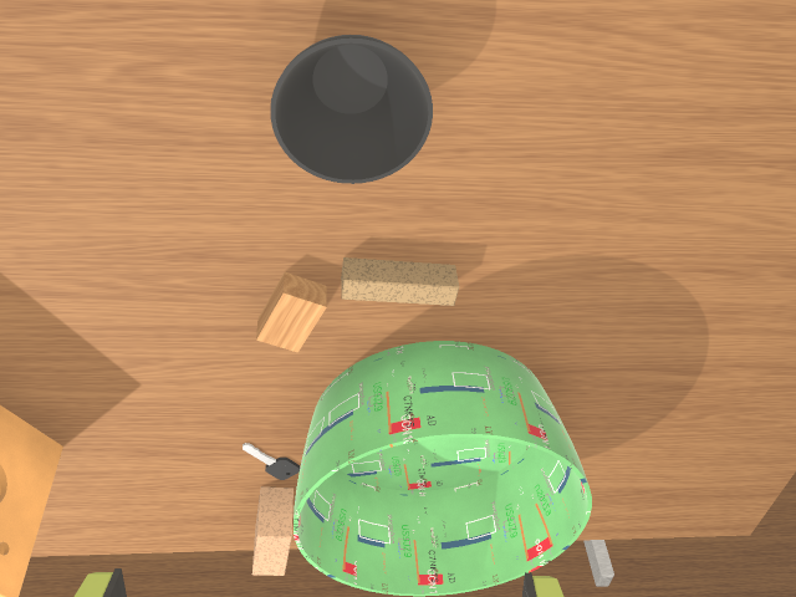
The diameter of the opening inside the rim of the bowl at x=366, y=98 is 7.5 cm.
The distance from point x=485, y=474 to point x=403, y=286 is 25.0 cm.
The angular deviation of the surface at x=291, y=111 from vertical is 26 degrees.
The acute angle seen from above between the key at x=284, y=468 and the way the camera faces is 33 degrees.
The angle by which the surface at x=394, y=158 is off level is 73 degrees.
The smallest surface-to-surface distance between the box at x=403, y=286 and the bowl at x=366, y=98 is 8.5 cm.
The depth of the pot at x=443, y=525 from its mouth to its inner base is 8.8 cm.
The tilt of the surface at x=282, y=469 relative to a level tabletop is 1 degree.
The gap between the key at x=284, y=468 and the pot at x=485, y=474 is 2.4 cm.
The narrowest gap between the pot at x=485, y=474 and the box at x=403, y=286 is 5.0 cm.
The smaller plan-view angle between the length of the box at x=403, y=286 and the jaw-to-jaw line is 7 degrees.
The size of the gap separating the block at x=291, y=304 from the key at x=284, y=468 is 13.3 cm.
